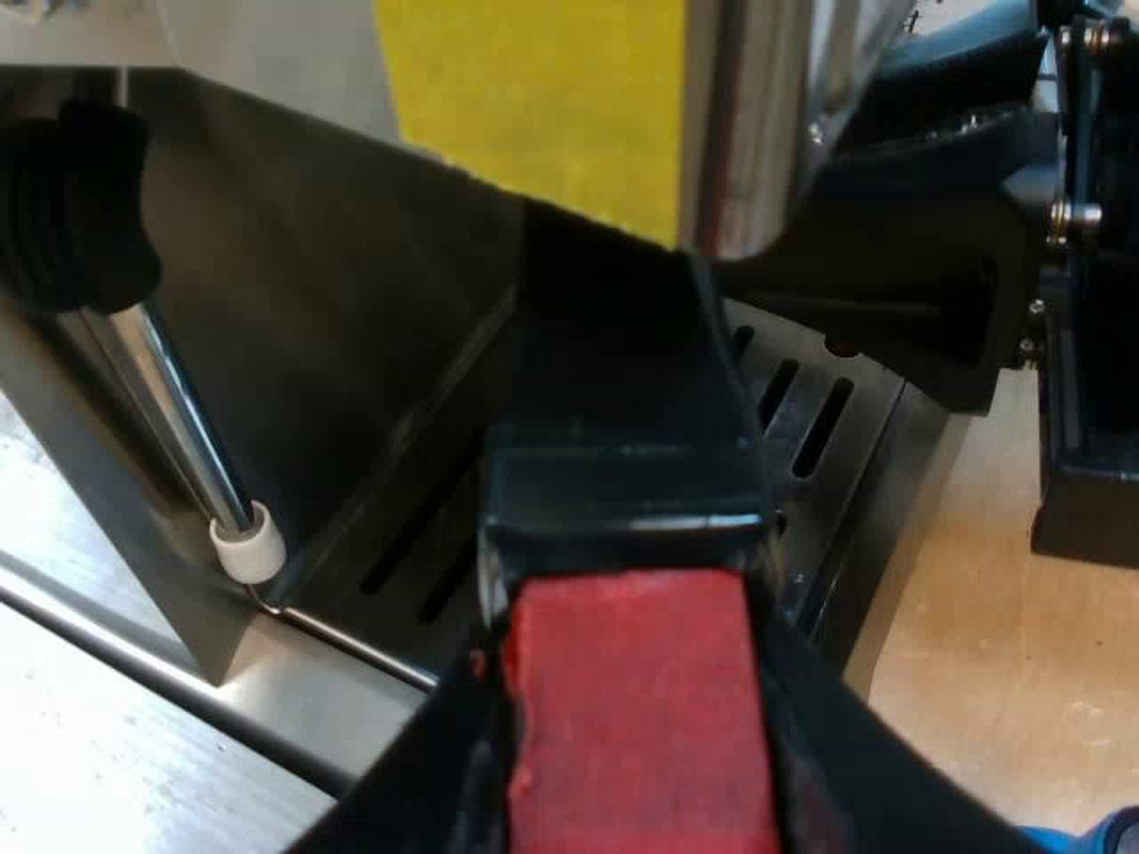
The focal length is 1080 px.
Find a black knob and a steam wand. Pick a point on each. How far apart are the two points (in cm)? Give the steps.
Black knob: pixel (73, 207), depth: about 14.4 cm
Steam wand: pixel (187, 427), depth: about 19.4 cm
Difference in the image plane: about 2.8 cm
Depth difference = 19.4 - 14.4 = 5.0 cm
Total distance = sqrt(difference in the image plane^2 + depth difference^2) = sqrt(2.8^2 + 5.0^2) = 5.7 cm
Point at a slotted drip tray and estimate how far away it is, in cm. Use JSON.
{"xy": [801, 402], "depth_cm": 29.0}
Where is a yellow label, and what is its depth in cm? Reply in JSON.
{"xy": [533, 89], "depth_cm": 7.9}
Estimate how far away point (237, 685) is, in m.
0.24
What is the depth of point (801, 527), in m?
0.27
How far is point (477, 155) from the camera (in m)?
0.09
